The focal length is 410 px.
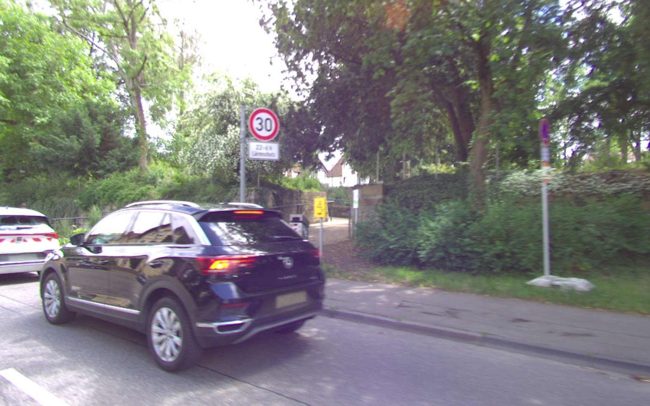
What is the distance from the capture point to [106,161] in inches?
805

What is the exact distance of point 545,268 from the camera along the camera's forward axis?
23.6 ft

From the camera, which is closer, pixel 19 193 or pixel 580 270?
pixel 580 270

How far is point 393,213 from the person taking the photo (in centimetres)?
998

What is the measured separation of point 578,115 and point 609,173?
238 centimetres

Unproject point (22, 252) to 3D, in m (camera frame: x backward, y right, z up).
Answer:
(-8.20, -6.12, -0.97)

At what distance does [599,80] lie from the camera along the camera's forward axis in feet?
24.5

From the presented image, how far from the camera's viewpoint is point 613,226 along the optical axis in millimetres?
7977

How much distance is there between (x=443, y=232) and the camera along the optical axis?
26.8 feet

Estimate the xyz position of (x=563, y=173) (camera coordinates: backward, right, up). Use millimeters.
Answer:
(-9990, 5636, 685)

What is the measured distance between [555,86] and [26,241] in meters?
10.2

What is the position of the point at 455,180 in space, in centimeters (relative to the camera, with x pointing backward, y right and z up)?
(-1047, 325, 54)

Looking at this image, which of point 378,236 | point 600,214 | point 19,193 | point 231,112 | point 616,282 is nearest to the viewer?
point 616,282

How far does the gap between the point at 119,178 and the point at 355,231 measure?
1402cm

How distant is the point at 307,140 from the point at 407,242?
5.16 m

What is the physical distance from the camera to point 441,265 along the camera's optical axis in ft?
27.1

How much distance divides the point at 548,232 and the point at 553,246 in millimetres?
531

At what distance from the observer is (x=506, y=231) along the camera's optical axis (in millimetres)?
7808

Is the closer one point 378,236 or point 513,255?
point 513,255

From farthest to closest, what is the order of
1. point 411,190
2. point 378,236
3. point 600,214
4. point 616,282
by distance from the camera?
point 411,190, point 378,236, point 600,214, point 616,282

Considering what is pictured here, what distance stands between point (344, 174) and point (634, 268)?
70708 millimetres

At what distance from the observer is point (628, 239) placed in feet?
24.3
